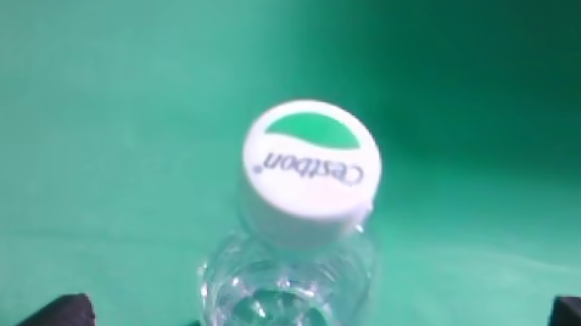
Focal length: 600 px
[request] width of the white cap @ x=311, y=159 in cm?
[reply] 2.9cm
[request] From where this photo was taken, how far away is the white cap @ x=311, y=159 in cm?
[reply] 12.6cm
